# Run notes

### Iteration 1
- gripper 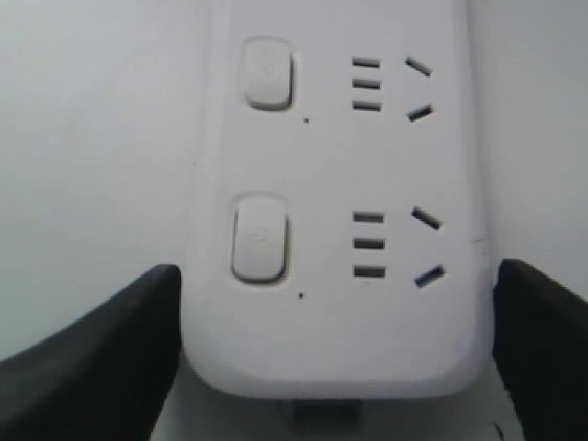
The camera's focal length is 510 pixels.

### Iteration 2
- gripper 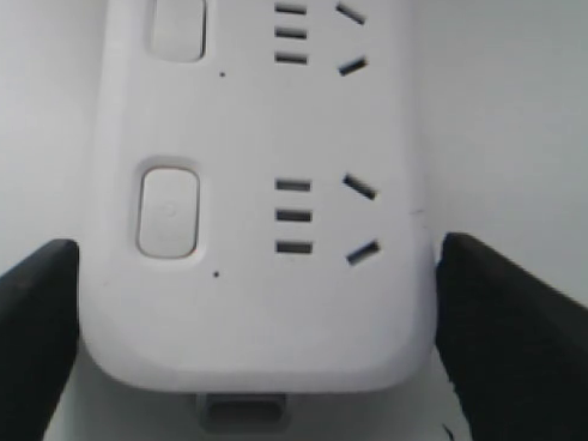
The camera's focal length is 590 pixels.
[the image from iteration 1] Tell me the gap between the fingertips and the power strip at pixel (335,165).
~3.7 centimeters

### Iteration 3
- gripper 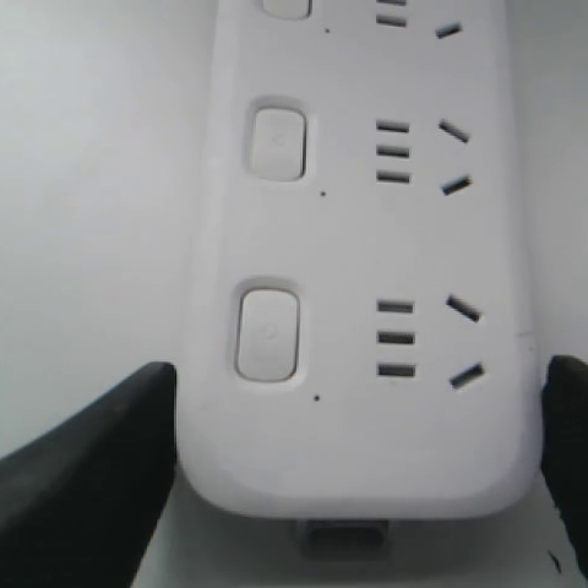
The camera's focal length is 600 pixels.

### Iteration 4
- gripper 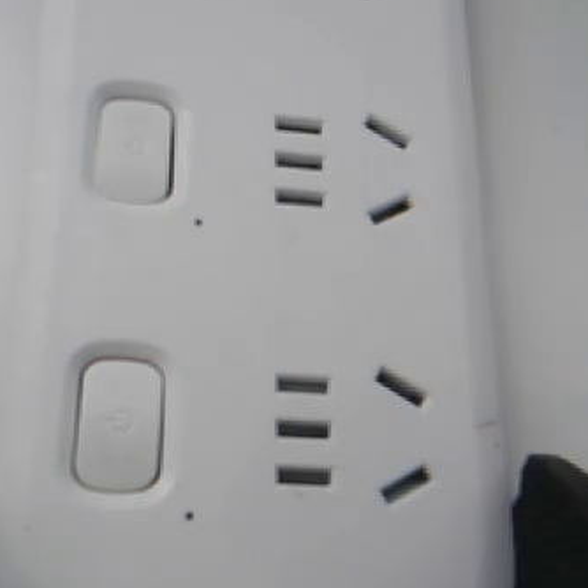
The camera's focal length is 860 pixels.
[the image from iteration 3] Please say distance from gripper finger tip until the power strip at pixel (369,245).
~3.7 centimeters
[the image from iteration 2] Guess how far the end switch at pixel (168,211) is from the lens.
~11.6 centimeters
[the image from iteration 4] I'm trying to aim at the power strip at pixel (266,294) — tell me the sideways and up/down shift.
0.2 centimeters right, 3.2 centimeters up
